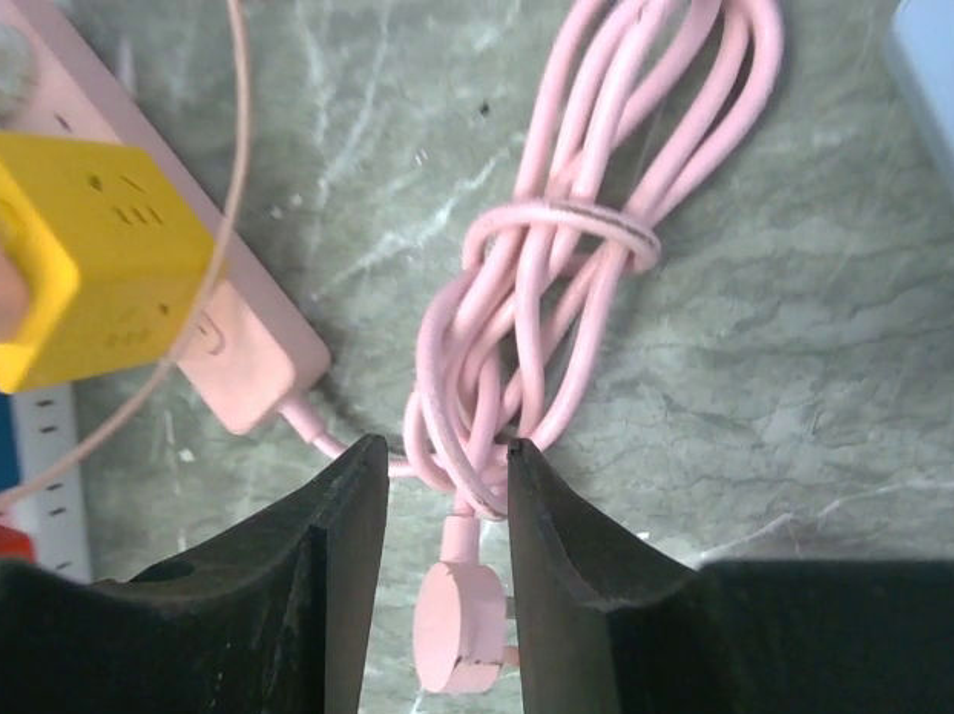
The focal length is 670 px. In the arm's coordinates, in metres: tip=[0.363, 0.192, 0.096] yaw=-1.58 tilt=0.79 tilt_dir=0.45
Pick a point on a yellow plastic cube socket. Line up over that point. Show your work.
Yellow plastic cube socket: pixel (98, 230)
Where the gripper would land: (548, 383)
Error right in the image ≈ -0.121 m
Error up in the image ≈ 0.049 m
Image right, in the arm's axes = (cos(yaw), sin(yaw)) = (cos(-1.58), sin(-1.58)) = (-0.009, -1.000)
Image up, in the arm's axes = (-sin(yaw), cos(yaw)) = (1.000, -0.009)
Move = error right · image right + error up · image up = -0.121 · (-0.009, -1.000) + 0.049 · (1.000, -0.009) = (0.050, 0.121) m
Target = tip + move = (0.363, 0.192) + (0.050, 0.121) = (0.413, 0.313) m
Length of the move = √(0.050² + 0.121²) = 0.131 m
Lined up already (within 0.02 m)? 0.131 ≥ 0.02, so no
